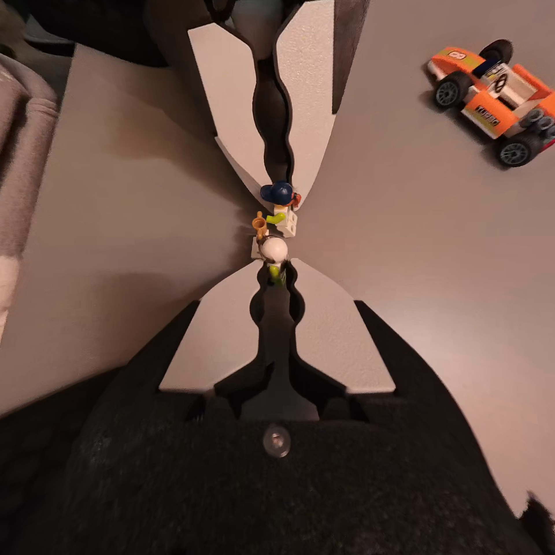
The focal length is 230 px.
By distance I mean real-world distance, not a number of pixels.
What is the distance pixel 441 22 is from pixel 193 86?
0.772 feet

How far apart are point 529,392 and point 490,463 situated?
48 millimetres

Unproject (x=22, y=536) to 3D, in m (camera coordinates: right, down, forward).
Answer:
(-0.128, 0.129, 0.116)

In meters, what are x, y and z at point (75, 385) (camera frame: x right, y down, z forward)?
(-0.124, 0.066, 0.143)

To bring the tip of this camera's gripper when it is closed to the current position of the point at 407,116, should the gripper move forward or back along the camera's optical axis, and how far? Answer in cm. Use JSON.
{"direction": "forward", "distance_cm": 3.7}

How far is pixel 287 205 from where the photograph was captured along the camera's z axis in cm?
13.2

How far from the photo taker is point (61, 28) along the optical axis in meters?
0.20

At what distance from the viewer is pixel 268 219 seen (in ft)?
0.46

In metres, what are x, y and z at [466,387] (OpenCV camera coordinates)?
(0.115, 0.067, 0.142)

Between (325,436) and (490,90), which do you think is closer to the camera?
(325,436)

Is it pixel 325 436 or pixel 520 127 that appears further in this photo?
pixel 520 127

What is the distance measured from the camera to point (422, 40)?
7.69 inches

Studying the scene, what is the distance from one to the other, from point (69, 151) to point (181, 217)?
111mm

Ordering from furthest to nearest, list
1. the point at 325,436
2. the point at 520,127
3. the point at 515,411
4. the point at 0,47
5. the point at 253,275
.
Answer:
1. the point at 0,47
2. the point at 520,127
3. the point at 515,411
4. the point at 253,275
5. the point at 325,436

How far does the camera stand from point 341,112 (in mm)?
184

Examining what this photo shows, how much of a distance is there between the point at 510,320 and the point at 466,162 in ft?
0.38

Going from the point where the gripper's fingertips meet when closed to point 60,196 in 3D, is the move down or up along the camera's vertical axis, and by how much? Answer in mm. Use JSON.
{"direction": "up", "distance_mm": 53}

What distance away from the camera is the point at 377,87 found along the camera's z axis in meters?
0.19

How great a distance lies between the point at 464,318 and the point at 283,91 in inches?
6.70

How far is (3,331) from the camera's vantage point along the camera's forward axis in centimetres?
15.8

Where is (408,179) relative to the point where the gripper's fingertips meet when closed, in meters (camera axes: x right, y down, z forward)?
(0.096, -0.063, 0.027)

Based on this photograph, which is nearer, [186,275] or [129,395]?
[129,395]

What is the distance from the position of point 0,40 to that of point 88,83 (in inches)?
74.85

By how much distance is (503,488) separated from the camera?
0.429 feet

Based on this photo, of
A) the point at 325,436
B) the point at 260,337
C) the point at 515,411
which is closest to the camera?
the point at 325,436

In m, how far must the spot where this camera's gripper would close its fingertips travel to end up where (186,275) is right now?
0.07

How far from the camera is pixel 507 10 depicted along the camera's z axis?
19.9 cm
